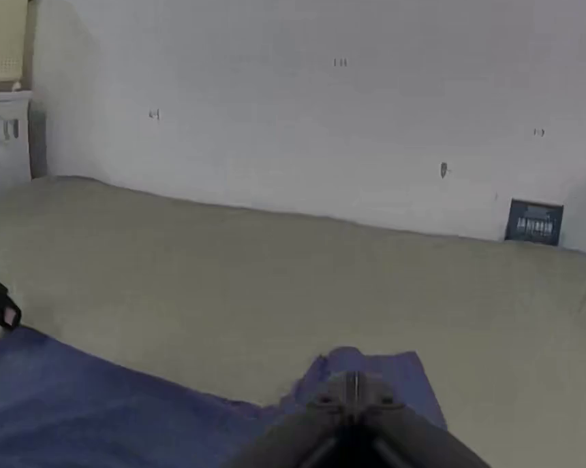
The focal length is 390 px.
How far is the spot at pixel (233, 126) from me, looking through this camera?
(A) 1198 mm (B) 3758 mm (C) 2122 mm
(A) 1198 mm
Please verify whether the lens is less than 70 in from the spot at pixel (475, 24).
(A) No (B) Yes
(B) Yes
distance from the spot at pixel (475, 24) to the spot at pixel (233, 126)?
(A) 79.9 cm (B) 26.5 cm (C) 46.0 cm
(A) 79.9 cm
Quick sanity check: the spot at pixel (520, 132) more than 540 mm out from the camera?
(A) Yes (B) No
(A) Yes
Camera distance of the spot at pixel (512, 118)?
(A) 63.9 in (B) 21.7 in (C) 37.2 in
(C) 37.2 in
